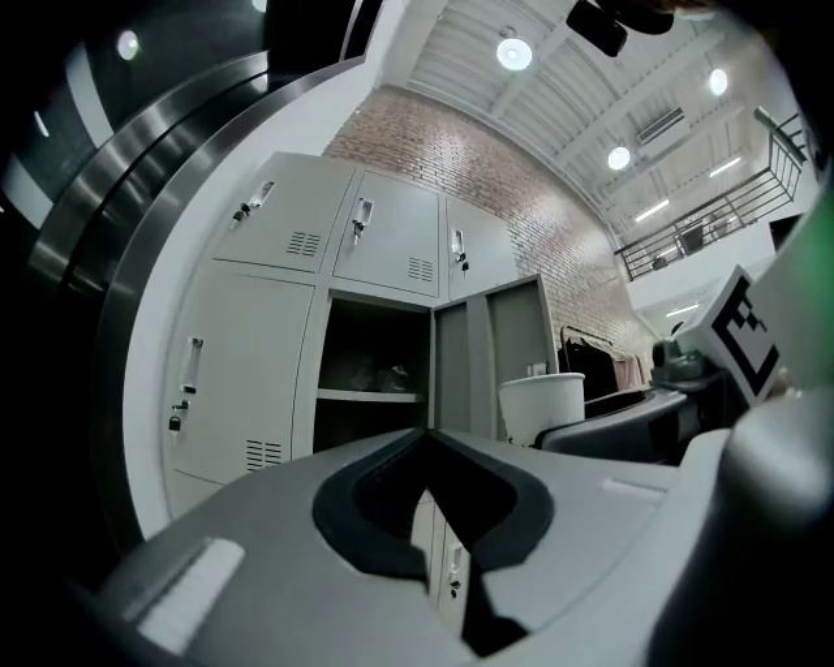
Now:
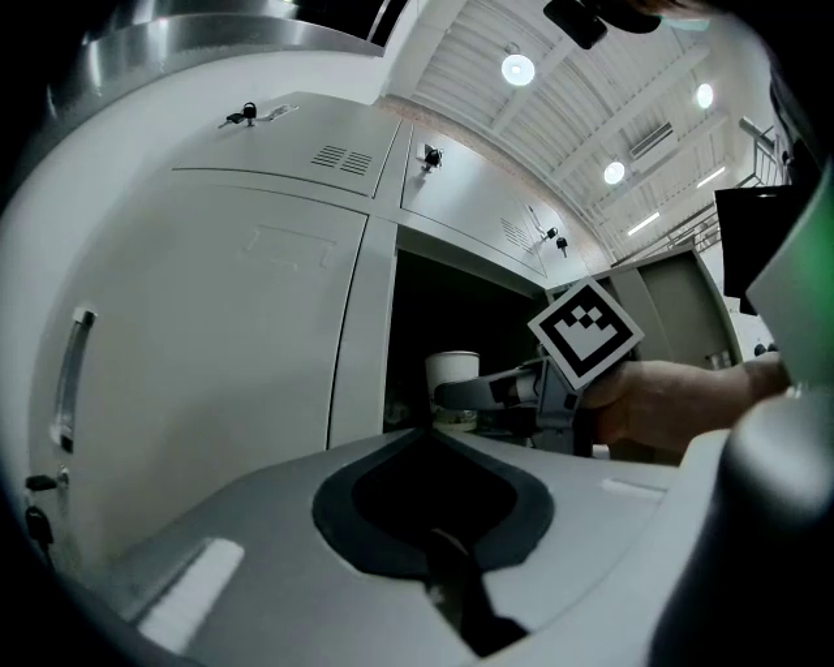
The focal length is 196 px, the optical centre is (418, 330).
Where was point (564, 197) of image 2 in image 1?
[569, 181]
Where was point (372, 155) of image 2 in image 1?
[320, 235]
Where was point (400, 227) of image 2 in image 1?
[331, 290]
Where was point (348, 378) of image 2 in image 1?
[304, 358]
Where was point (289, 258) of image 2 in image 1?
[283, 316]
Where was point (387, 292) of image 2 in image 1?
[320, 326]
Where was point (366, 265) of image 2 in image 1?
[312, 315]
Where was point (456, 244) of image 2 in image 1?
[362, 292]
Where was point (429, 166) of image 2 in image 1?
[359, 231]
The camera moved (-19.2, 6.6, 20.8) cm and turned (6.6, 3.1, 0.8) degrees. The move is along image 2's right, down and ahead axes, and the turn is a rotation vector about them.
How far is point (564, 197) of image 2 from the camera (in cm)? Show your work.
Same point in image 1: (569, 181)
Lens distortion: too large to triangulate
Depth by eye ≈ 265.6 cm
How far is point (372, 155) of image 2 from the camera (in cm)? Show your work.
Same point in image 1: (320, 235)
Lens distortion: too large to triangulate
Depth by eye ≈ 21.9 cm
